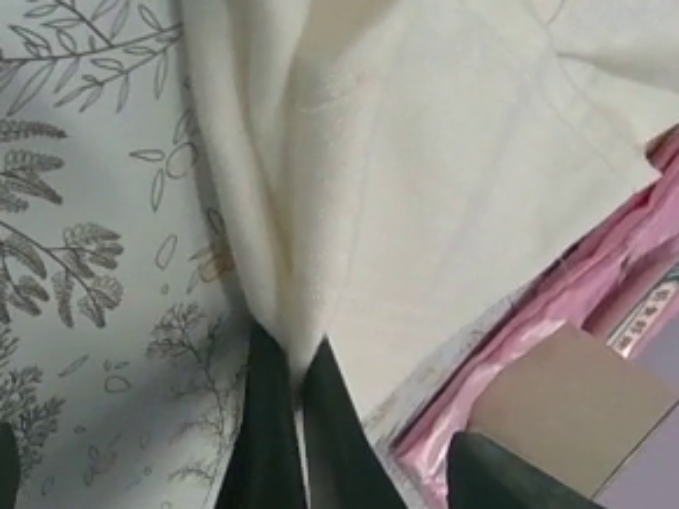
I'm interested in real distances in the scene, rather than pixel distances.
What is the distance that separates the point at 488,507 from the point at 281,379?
0.106m

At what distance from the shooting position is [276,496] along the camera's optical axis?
0.201 metres

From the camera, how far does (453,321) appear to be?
33.5 cm

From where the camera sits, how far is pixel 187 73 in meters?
0.164

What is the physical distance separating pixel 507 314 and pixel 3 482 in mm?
366

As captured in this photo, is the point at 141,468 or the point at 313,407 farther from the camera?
the point at 141,468

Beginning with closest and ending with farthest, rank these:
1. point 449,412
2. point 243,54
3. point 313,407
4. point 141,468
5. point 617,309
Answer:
point 243,54
point 313,407
point 141,468
point 449,412
point 617,309

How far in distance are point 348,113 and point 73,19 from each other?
5.5 cm

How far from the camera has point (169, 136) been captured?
0.170 m

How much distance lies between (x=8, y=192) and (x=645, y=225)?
0.395 metres

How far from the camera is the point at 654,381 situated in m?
0.517

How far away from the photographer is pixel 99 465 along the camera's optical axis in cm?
22.9

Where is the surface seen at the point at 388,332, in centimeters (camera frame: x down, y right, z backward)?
(2.6, 1.6, -30.4)

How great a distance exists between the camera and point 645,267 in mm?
660

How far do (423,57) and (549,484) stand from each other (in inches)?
4.75

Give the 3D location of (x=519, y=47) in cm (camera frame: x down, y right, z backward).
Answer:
(-5.3, 4.6, -24.8)

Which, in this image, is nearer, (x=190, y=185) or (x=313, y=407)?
(x=190, y=185)

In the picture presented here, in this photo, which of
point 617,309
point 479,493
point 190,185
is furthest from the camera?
point 617,309

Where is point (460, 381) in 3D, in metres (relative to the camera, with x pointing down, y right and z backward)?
(0.065, 0.060, -0.468)

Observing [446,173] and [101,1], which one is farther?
[446,173]

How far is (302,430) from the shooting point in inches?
9.19

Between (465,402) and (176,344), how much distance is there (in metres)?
0.279

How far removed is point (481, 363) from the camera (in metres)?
0.470
